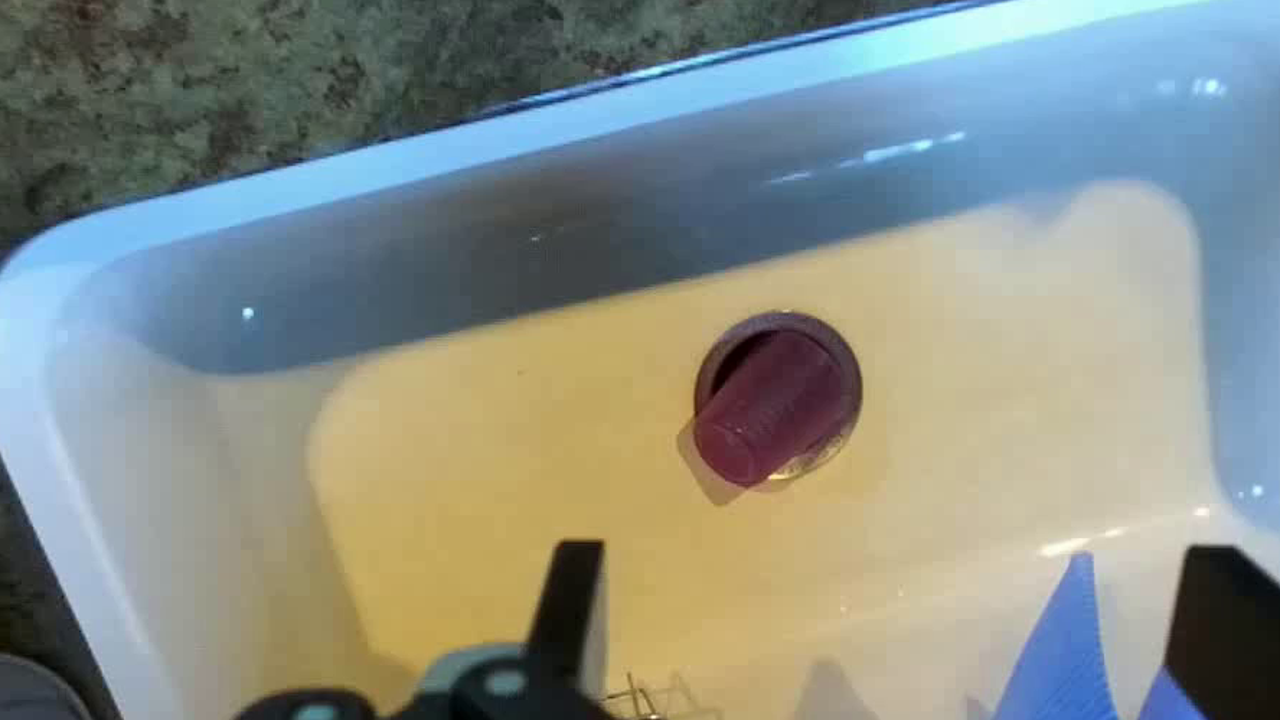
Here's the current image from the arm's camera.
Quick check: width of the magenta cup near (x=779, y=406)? Maybe 2.9 inches.
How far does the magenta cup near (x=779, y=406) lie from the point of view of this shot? Roughly 25.8 inches from the viewpoint.
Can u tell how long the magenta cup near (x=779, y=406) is Around 4.1 inches, longest side.
